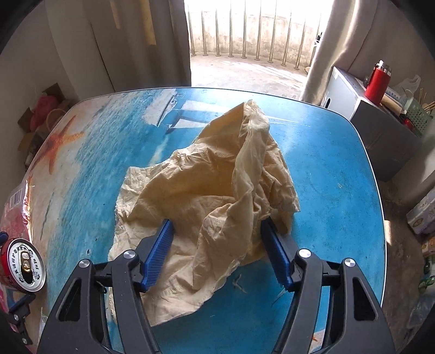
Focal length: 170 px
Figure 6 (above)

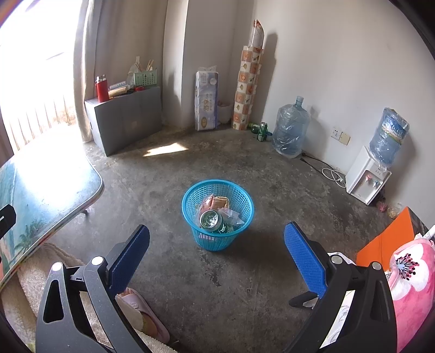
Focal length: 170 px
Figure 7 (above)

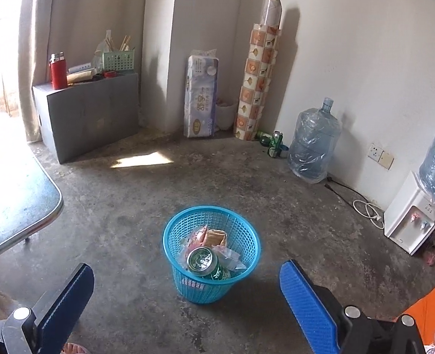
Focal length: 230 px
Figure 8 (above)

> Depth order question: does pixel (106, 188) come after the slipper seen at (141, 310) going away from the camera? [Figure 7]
Yes
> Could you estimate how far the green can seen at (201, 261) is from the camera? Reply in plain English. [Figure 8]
By my estimate, the green can seen at (201, 261) is 0.476 metres from the camera.
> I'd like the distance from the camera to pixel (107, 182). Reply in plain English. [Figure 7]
In camera coordinates, pixel (107, 182) has a depth of 0.862 metres.
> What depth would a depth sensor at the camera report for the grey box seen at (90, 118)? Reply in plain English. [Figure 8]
By my estimate, the grey box seen at (90, 118) is 1.069 metres from the camera.
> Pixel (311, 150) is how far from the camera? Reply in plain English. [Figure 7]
Pixel (311, 150) appears at a camera distance of 1.312 metres.
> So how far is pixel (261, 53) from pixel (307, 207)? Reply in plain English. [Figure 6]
The segment joining pixel (261, 53) and pixel (307, 207) has a length of 1.873 metres.
